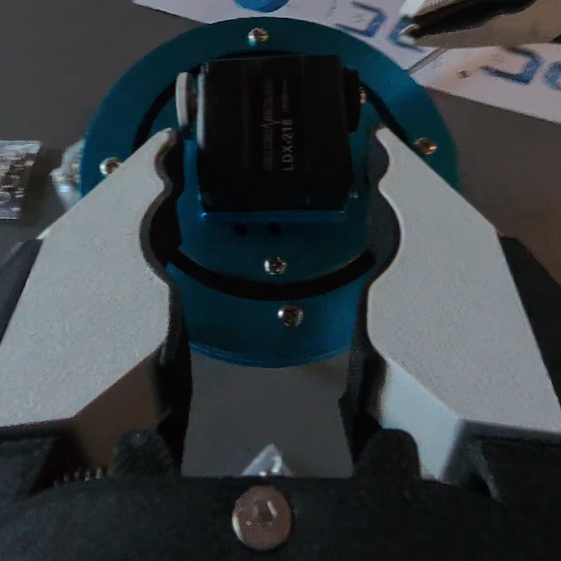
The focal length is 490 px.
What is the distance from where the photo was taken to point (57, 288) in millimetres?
84

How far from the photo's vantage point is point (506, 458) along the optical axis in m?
0.065

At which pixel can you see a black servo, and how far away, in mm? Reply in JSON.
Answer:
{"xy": [272, 146], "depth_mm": 127}

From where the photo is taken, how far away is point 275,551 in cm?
5.6

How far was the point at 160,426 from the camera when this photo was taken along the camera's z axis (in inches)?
7.98

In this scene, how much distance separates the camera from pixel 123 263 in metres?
0.088

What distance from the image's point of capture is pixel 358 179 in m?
0.149

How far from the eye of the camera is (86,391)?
71 mm

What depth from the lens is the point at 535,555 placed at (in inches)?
2.15
